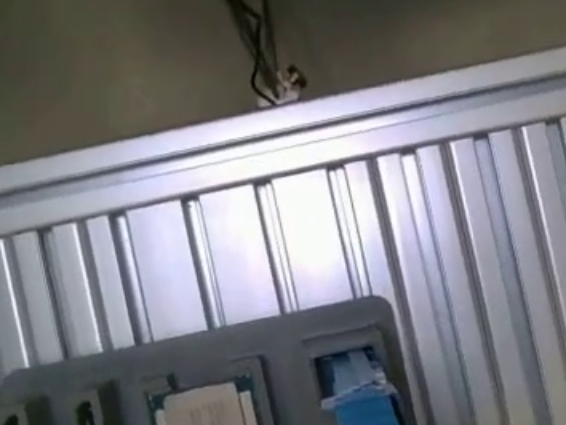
[INFO] depth reading for point 53,107: 1246 millimetres
[INFO] point 128,235 depth value: 345 millimetres
[INFO] sensor-to-point 424,312 distance: 324 millimetres
[INFO] point-to-point distance point 191,139–point 424,312: 154 millimetres
[INFO] Distance (point 128,235, point 85,248): 24 millimetres
[INFO] depth to point 85,248: 347 millimetres
[INFO] point 226,208 distance from viewpoint: 341 millimetres
